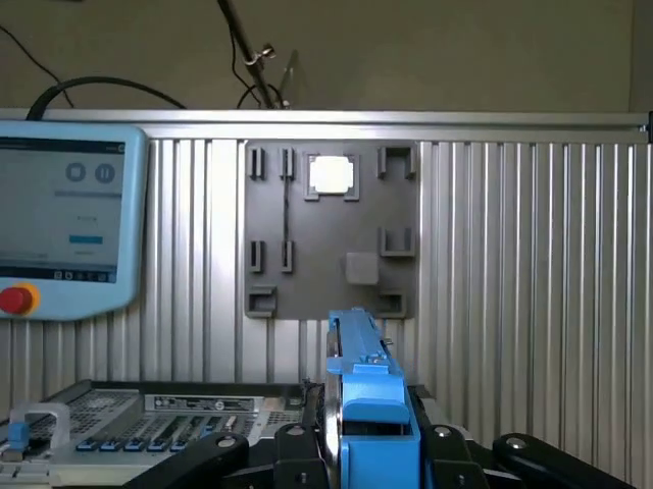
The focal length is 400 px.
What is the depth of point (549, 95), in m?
1.335
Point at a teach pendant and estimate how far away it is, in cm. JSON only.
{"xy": [62, 220], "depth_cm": 45.8}
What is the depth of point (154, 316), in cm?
48.8
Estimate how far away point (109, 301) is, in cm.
45.0
